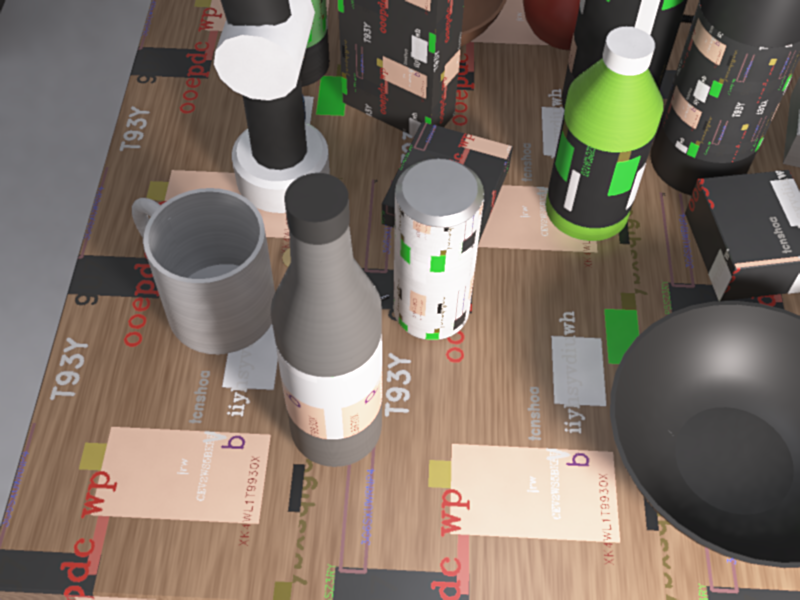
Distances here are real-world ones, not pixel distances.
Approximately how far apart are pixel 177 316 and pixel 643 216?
1.161 feet

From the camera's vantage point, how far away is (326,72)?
837mm

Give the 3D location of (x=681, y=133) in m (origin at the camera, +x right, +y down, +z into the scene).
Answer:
(0.206, -0.122, 0.729)

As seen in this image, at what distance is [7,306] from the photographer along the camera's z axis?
1.790 meters

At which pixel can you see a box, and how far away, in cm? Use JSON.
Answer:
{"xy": [748, 233], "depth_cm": 69.5}

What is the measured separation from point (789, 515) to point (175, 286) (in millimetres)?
406

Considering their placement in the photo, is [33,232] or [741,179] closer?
[741,179]

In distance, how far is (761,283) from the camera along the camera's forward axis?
698 millimetres

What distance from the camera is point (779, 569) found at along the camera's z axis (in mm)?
602

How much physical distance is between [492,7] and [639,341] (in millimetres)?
362

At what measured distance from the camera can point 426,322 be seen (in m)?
0.667

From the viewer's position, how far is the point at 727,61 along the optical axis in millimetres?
659

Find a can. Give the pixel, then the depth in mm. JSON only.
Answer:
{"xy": [435, 246], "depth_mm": 597}

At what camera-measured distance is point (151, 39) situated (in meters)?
0.857

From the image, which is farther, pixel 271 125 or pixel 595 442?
pixel 271 125

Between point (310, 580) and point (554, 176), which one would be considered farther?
point (554, 176)

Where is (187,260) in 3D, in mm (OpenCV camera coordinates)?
(-149, -28, 699)

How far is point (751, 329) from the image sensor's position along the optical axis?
25.71 inches

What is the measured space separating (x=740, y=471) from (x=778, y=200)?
0.670ft
